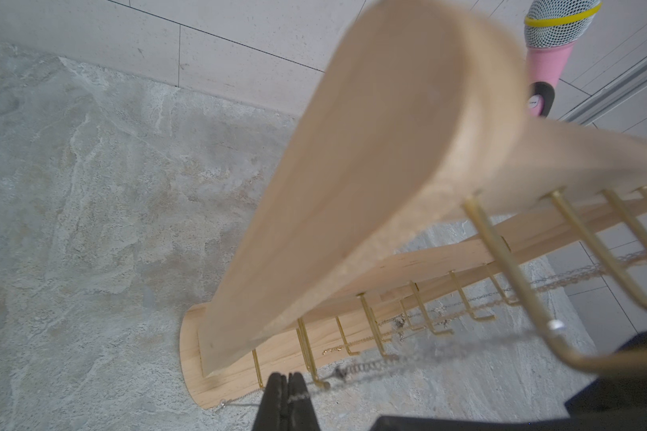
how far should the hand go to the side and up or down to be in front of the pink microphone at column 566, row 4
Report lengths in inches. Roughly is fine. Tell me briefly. Roughly 9 in right and 6 in up.
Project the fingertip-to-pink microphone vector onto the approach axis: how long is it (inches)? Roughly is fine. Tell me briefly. Roughly 9 in.
